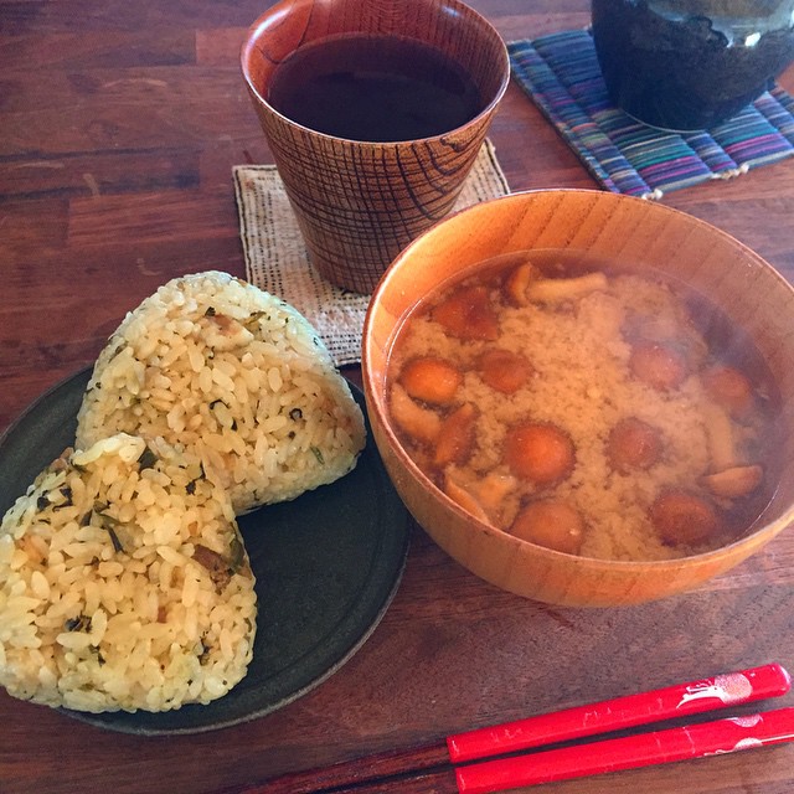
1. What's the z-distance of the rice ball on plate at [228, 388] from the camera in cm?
About 31.2 cm
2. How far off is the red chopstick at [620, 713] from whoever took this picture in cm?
About 29.8 cm
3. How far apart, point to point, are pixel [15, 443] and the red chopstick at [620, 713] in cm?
About 18.0 cm
